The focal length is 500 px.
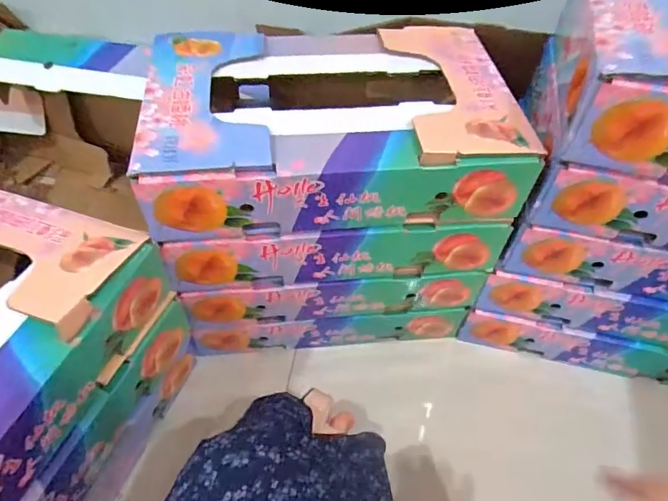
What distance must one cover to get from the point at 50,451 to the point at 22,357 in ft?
0.309

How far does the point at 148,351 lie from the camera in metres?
0.559

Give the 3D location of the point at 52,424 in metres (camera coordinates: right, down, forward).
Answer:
(-0.245, 0.152, 0.438)

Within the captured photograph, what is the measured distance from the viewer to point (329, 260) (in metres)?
0.583

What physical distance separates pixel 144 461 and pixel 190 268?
268mm

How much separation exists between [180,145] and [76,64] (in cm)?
44.4

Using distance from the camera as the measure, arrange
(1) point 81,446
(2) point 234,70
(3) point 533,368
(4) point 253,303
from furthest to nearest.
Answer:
(3) point 533,368 → (4) point 253,303 → (2) point 234,70 → (1) point 81,446

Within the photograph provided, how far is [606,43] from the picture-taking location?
0.430 meters

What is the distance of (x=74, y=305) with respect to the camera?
1.423 ft

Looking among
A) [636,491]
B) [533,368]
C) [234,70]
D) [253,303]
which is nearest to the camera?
[636,491]

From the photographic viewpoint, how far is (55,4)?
0.869 metres

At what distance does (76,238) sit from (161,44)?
0.244m

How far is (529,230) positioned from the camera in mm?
572

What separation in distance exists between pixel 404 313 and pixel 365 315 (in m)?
0.061

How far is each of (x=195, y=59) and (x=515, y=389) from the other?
2.005ft

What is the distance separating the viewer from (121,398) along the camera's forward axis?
0.532 metres

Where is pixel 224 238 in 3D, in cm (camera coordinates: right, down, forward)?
(-11.5, -1.2, 52.7)

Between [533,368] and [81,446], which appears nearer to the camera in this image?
[81,446]

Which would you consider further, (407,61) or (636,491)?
(407,61)

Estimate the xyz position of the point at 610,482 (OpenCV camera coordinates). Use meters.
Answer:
(0.206, 0.173, 0.368)

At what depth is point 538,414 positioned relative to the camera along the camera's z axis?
27.61 inches

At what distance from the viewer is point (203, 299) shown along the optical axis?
0.627 metres
